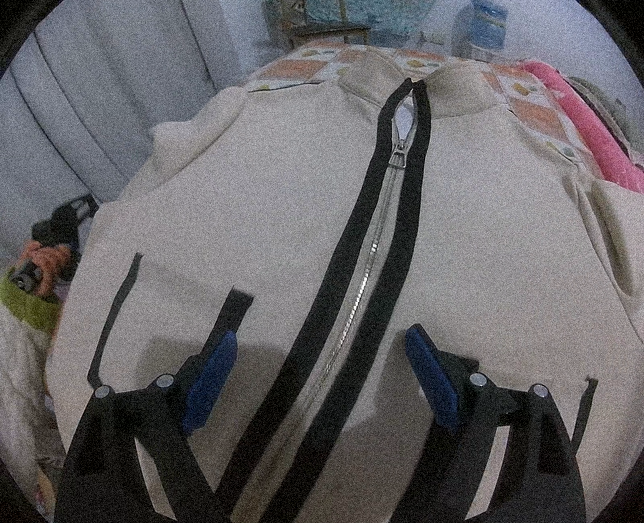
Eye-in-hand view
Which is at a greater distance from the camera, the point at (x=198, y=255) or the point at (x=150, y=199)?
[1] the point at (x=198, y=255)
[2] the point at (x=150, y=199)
[2] the point at (x=150, y=199)

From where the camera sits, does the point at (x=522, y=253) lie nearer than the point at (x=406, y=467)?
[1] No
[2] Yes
[1] No

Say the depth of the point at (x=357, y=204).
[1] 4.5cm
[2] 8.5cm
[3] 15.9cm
[3] 15.9cm

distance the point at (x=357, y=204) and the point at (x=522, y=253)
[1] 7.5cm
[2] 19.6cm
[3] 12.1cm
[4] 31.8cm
[3] 12.1cm

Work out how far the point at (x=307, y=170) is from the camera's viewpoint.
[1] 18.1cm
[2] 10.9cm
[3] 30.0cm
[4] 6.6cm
[1] 18.1cm

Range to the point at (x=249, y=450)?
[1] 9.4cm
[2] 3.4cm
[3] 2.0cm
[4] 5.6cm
[1] 9.4cm

